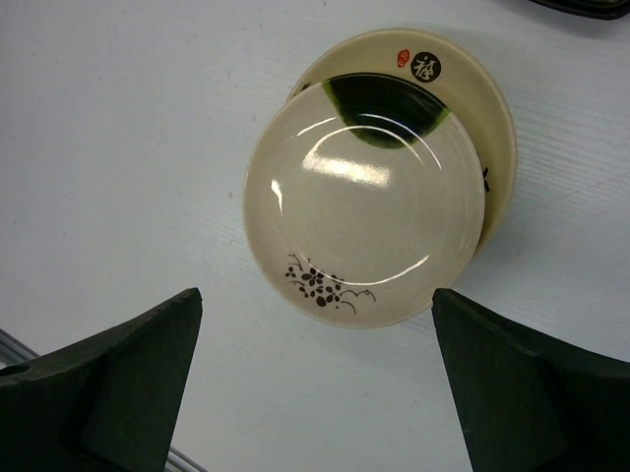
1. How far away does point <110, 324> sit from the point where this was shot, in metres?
The estimated depth of point <110, 324> from the camera is 0.395 m.
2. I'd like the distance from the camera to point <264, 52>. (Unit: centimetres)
In this image, the depth of point <264, 52> is roughly 28.7 cm.
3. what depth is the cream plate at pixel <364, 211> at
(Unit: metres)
The cream plate at pixel <364, 211> appears at a camera distance of 0.247 m.
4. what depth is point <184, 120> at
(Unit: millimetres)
Point <184, 120> sits 323 mm from the camera.
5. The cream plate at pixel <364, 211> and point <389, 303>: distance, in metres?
The vector from the cream plate at pixel <364, 211> to point <389, 303> has a length of 0.059 m.
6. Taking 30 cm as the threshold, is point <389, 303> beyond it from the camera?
no
